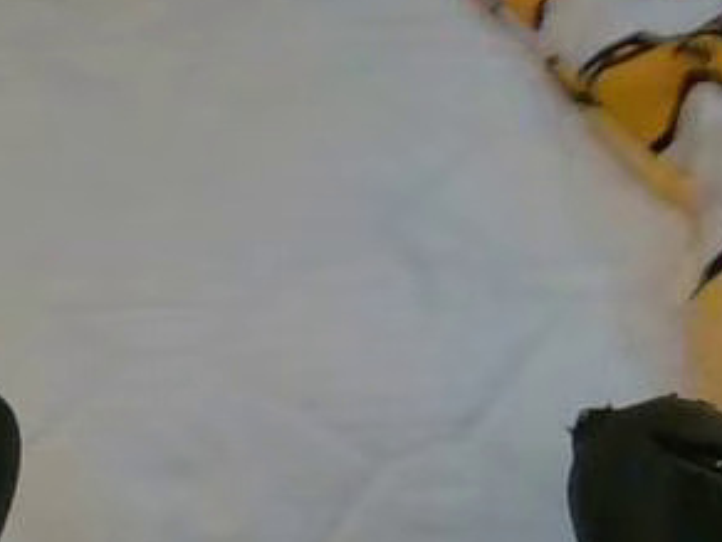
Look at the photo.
Operator: From where the camera is, is the spot at pixel (510, 137) the more distant one compared to the spot at pixel (396, 451)? Reply YES or NO.
Robot: YES
Operator: Which is farther away in this picture, the spot at pixel (458, 248) or the spot at pixel (184, 152)? Tell me briefly.
Robot: The spot at pixel (184, 152), I'd say.
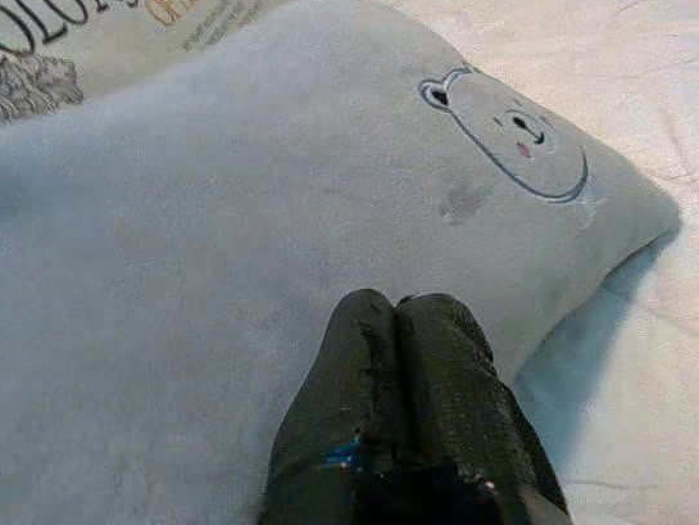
Operator: From where the camera is, is the grey pillow at pixel (196, 292) the more distant one compared to the spot at pixel (304, 159)? Reply YES or NO.
Robot: NO
Operator: Which is farther away in this picture, the spot at pixel (49, 411) or the spot at pixel (493, 17)? Tell me briefly.
Robot: The spot at pixel (493, 17), I'd say.
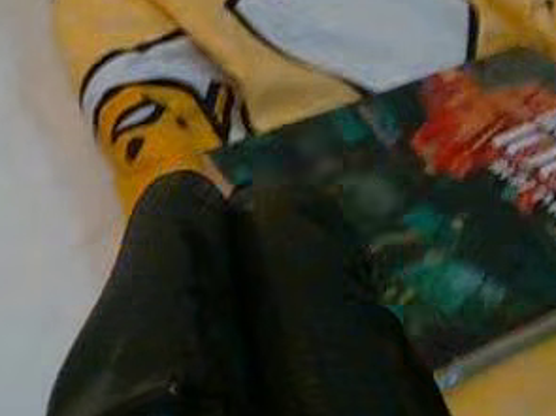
Operator: From where the camera is, is the spot at pixel (381, 179) the more distant one compared to the spot at pixel (42, 138)? Reply YES or NO.
Robot: NO
Operator: Which is farther away in this picture, the book at pixel (500, 194) or the spot at pixel (485, 368)? Tell me briefly.
Robot: The book at pixel (500, 194), I'd say.
